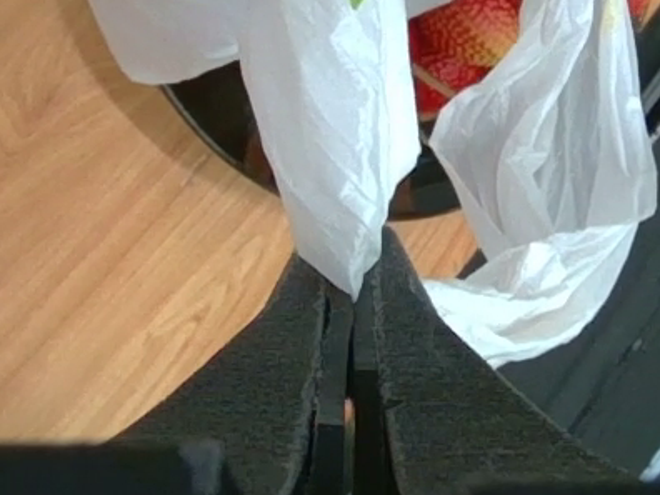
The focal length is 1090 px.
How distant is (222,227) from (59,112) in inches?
2.79

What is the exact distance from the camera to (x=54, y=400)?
0.360 meters

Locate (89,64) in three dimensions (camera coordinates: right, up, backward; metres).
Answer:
(-0.075, 0.057, -0.335)

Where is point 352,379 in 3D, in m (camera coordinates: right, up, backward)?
(0.002, -0.012, -0.101)

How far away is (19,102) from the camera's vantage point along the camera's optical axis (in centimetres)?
32.8

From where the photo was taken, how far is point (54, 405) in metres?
0.361

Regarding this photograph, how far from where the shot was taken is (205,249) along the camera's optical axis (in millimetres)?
373

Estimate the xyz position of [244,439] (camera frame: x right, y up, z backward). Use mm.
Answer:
(-6, -14, -83)

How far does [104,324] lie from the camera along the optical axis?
0.362 metres

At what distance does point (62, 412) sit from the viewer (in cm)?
36.3

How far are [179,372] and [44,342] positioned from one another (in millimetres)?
50

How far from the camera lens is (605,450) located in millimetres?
498

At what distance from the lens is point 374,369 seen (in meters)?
0.099

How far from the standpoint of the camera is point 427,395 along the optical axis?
93 millimetres
